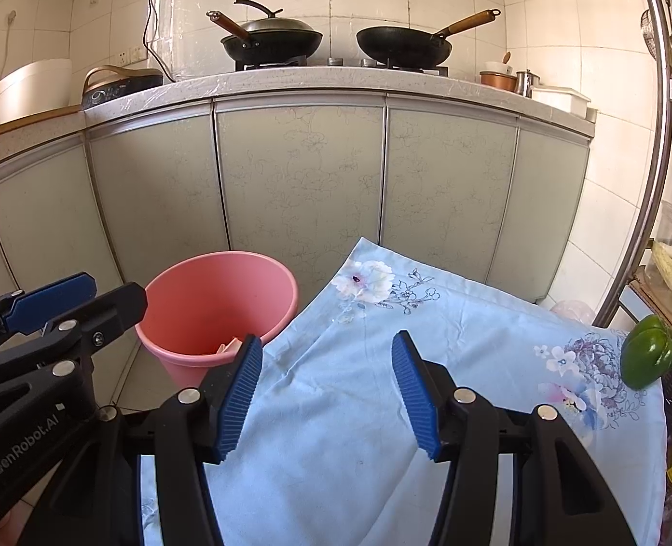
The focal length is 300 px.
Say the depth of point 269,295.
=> Point 269,295 sits 18.1 inches from the camera.
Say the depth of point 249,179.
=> Point 249,179 sits 25.9 inches from the camera.
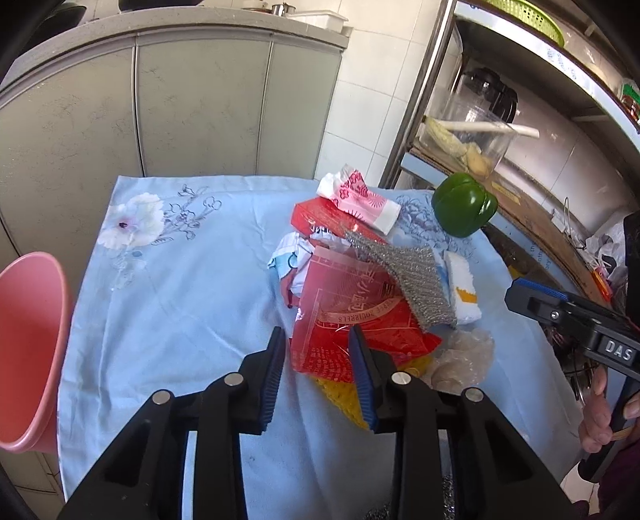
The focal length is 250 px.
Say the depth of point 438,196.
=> Point 438,196 sits 12.6 inches from the camera.
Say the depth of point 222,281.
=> Point 222,281 sits 7.5 inches from the camera.
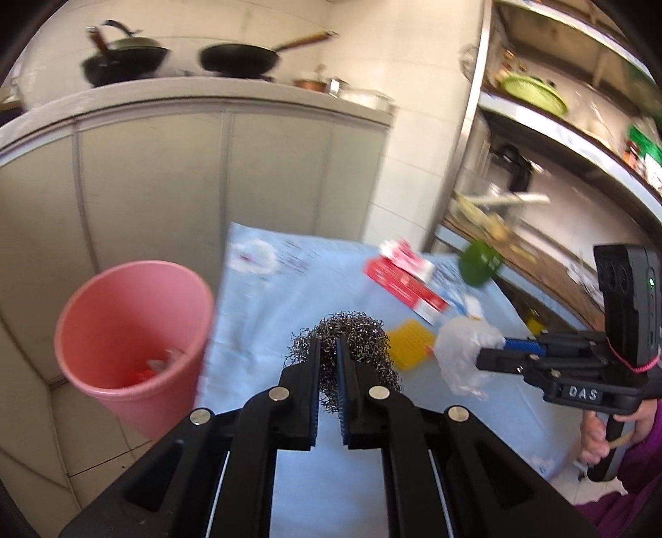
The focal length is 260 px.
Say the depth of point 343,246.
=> Point 343,246 sits 17.6 inches from the camera.
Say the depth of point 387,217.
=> Point 387,217 sits 47.7 inches from the camera.
